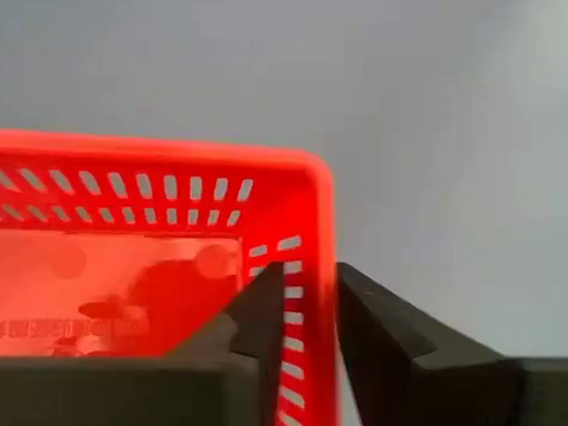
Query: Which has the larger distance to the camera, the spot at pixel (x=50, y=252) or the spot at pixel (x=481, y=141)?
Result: the spot at pixel (x=481, y=141)
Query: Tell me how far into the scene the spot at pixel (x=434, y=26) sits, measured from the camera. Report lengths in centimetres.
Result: approximately 27.5 cm
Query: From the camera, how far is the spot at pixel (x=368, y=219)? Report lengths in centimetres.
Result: approximately 21.4 cm
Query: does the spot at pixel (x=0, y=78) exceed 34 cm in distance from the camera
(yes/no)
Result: no
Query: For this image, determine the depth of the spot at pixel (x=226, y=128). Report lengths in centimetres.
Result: approximately 18.3 cm
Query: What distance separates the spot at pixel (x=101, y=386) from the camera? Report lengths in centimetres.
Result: approximately 3.4 cm
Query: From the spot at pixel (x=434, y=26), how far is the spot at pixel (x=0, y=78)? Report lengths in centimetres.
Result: approximately 26.6 cm
